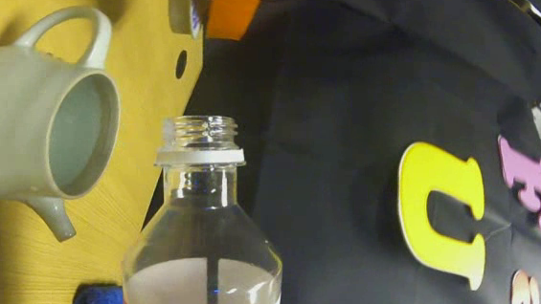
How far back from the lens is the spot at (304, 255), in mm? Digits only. 481
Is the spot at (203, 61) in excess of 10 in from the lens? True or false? True
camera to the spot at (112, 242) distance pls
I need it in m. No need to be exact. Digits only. 0.34
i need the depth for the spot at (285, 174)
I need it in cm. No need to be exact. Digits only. 55
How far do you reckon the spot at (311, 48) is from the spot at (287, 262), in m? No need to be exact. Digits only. 0.49
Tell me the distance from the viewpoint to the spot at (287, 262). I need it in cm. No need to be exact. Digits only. 47
